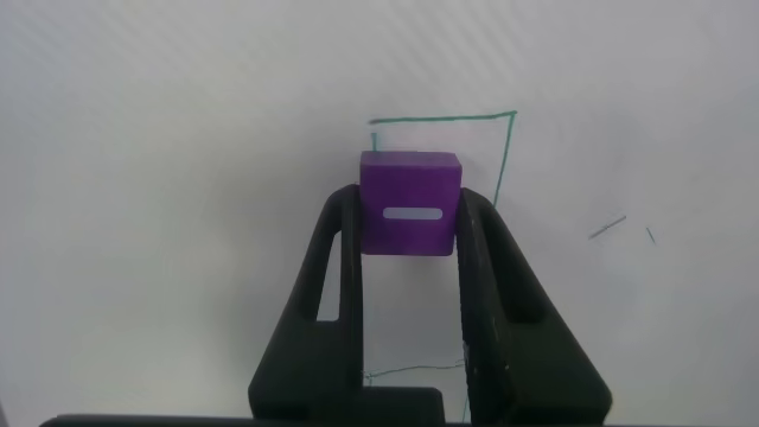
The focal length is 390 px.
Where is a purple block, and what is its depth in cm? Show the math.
Pixel: (409, 178)
Endpoints: (410, 152), (410, 254)
Span in pixels = 254 − 152 = 102 px
Real span ≈ 3.2 cm
Depth = focal length × real span / span in pixels = 390 × 3.2 / 102 = 12.2 cm
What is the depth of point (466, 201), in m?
0.11
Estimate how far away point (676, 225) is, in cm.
14.3
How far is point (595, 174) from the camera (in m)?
0.13
